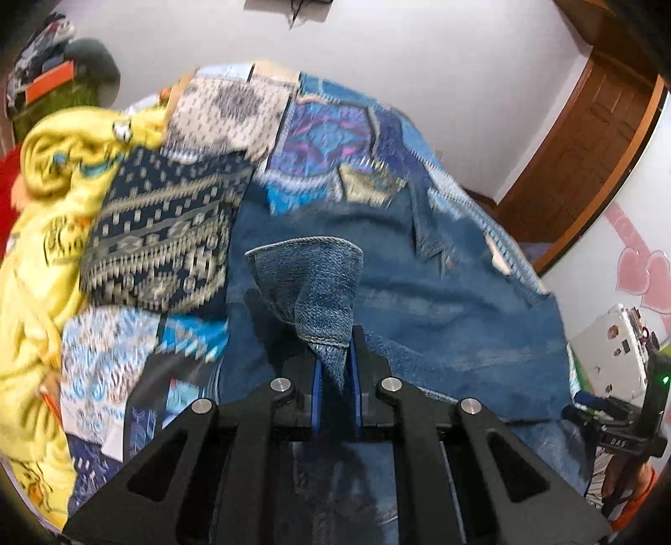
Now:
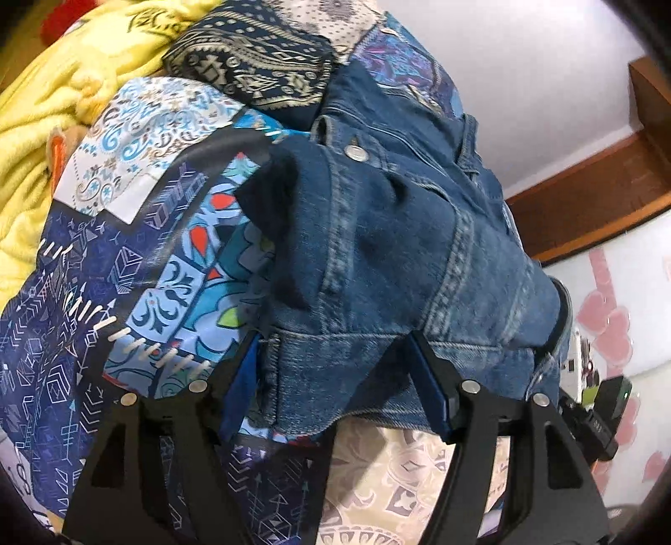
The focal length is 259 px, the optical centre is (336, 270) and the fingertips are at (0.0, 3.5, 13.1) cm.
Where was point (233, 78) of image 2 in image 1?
[138, 297]
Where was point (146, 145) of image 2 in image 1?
[105, 387]
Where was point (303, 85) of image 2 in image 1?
[207, 262]
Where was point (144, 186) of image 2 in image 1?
[117, 435]
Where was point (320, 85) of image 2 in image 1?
[222, 254]
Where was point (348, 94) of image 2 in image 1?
[241, 268]
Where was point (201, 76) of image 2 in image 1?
[113, 302]
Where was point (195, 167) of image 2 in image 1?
[144, 405]
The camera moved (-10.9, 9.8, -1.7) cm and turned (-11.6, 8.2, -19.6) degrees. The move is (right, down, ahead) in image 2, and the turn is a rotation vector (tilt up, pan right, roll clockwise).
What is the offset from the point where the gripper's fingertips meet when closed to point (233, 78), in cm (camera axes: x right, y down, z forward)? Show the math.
Match in image 1: (138, 297)
Lens distortion: too large to triangulate
Estimated depth: about 17.4 cm
Right of the camera: about -9.5 cm
Down from the camera: about -17.6 cm
Offset = (right, down, depth) - fingertips = (-9.5, -17.6, 17.4) - (0.0, 3.5, 13.1) = (-9.5, -21.1, 4.3) cm
If I closed now, would that point be between the fingertips? no
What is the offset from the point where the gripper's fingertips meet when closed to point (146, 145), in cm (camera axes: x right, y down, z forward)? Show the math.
Match in image 1: (105, 387)
Lens distortion: too large to triangulate
Estimated depth: about 14.4 cm
Right of the camera: about -14.9 cm
Down from the camera: about -9.8 cm
Offset = (right, down, depth) - fingertips = (-14.9, -9.8, 14.4) - (0.0, 3.5, 13.1) = (-14.9, -13.3, 1.3) cm
If I closed now, would that point be between the fingertips? no
